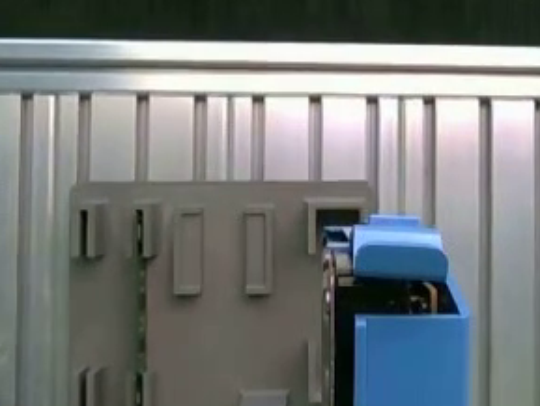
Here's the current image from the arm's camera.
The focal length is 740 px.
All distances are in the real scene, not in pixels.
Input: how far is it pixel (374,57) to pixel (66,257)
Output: 25.1 cm
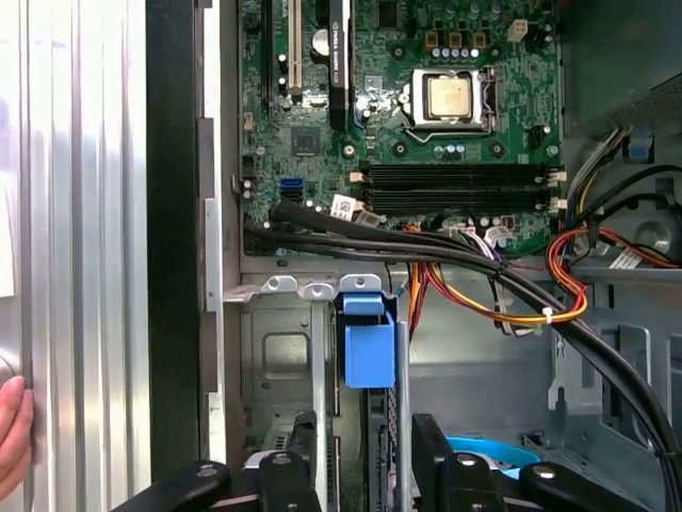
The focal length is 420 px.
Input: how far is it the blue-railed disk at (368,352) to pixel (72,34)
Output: 34.8 cm
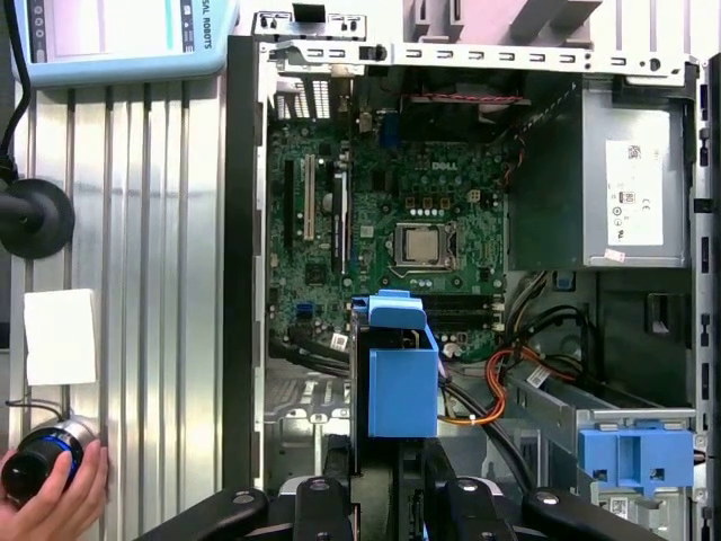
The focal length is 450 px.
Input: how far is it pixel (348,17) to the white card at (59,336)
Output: 41.8 cm
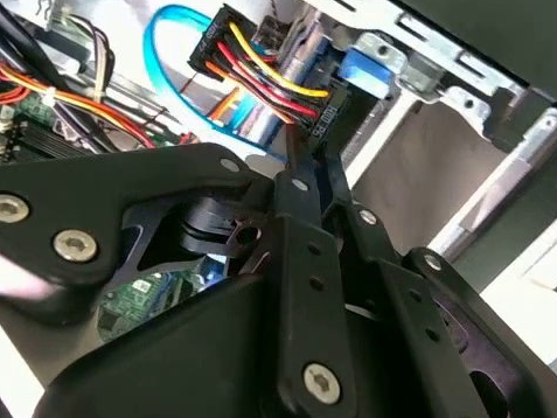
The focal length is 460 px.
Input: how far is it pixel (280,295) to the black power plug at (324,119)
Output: 9.6 cm
